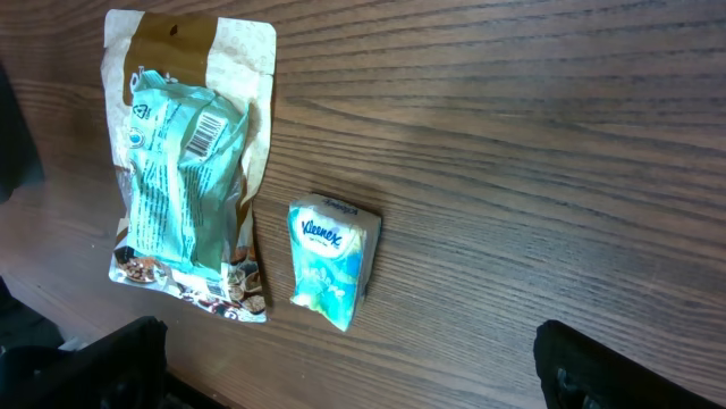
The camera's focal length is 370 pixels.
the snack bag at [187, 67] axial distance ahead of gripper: 17.2 centimeters
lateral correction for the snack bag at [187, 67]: Left
